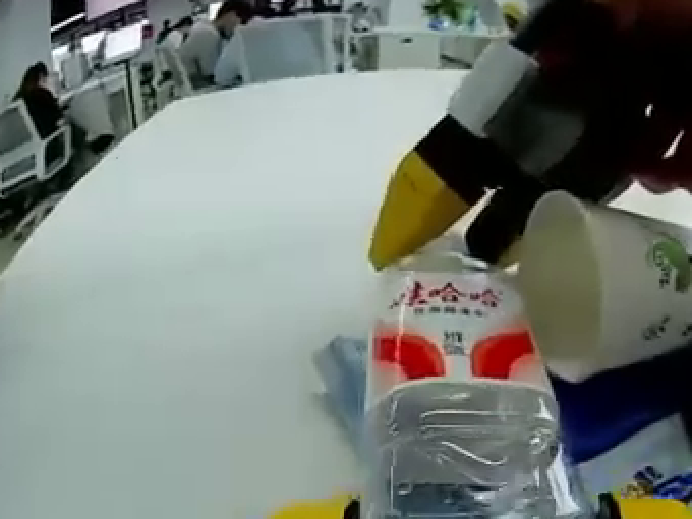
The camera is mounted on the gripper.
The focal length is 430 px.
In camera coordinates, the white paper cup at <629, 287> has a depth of 117 mm.
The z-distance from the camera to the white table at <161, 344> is 213 mm.
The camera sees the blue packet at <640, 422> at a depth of 127 mm.
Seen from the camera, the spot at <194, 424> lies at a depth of 168 mm.
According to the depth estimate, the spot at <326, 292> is 235 mm from the camera.
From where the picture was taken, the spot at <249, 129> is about 553 mm away.
